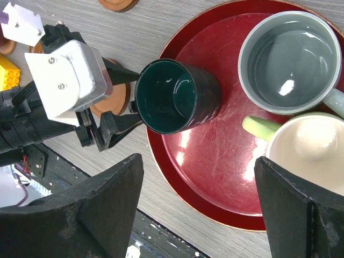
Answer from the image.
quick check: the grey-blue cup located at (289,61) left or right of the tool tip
Right.
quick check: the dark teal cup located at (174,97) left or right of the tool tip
Left.
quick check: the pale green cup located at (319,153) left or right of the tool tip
Right.
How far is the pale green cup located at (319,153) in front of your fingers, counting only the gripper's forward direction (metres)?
0.081 metres.
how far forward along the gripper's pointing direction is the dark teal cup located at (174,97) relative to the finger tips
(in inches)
6.9 inches.
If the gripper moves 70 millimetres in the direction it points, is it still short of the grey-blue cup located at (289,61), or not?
Yep.
